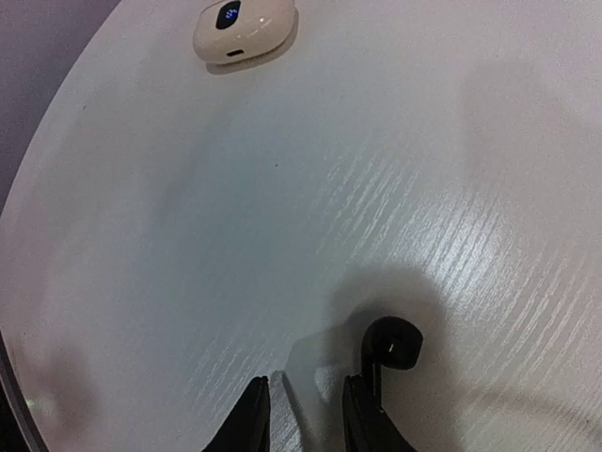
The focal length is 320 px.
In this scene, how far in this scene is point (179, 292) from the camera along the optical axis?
0.422 ft

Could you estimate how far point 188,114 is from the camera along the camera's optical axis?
151 millimetres

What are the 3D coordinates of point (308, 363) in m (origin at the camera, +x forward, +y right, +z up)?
(0.102, 0.002, -0.047)

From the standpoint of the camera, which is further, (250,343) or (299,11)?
(299,11)

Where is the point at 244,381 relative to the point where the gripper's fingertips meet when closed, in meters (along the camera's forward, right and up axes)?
(0.016, -0.023, -0.006)

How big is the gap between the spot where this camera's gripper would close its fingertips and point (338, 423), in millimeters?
18

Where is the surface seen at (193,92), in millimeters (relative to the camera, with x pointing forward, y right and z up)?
(154, -58, 70)

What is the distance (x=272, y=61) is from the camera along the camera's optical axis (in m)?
0.138

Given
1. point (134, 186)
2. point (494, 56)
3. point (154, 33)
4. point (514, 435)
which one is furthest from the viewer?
point (154, 33)

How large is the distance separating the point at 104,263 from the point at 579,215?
0.704ft

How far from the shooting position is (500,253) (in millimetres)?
87

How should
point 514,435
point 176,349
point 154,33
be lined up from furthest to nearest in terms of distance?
point 154,33 > point 176,349 > point 514,435

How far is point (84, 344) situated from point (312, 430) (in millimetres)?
141

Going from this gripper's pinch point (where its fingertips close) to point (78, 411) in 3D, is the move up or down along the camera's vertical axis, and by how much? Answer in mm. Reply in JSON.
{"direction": "down", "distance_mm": 63}

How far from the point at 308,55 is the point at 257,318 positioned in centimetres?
11.4

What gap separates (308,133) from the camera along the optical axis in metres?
0.122

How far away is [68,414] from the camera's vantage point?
147 mm

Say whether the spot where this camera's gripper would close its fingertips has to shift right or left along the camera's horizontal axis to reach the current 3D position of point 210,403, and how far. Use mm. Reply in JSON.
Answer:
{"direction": "left", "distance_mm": 38}

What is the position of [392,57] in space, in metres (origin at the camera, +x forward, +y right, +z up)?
(0.116, 0.037, 0.068)

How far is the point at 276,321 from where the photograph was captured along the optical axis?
11.0 cm

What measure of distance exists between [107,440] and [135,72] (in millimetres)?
233

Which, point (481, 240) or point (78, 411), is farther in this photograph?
point (78, 411)

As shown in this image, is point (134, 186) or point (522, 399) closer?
point (522, 399)

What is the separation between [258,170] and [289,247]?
0.113 feet

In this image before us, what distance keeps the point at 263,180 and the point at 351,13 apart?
9.1cm

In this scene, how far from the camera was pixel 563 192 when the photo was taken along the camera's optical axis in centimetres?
8.2

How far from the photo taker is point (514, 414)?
74mm
